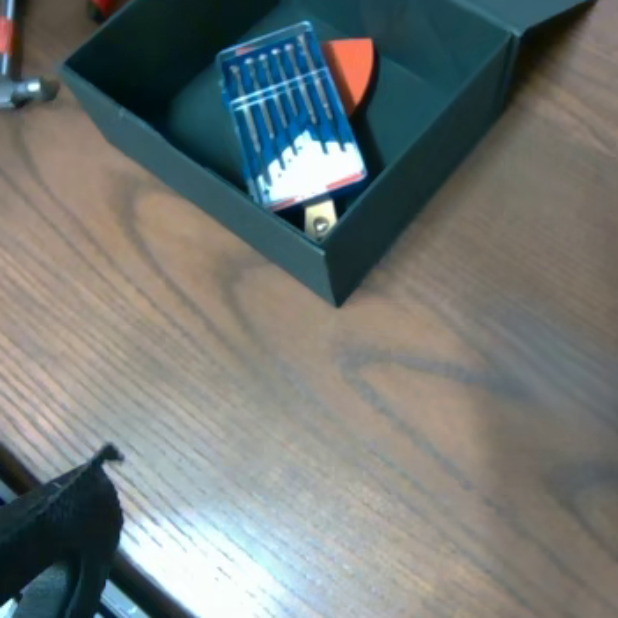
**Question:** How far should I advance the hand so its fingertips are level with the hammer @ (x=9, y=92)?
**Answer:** about 0.345 m

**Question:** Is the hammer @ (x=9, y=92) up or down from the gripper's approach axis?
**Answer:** up

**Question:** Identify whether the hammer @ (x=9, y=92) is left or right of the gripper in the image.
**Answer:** left

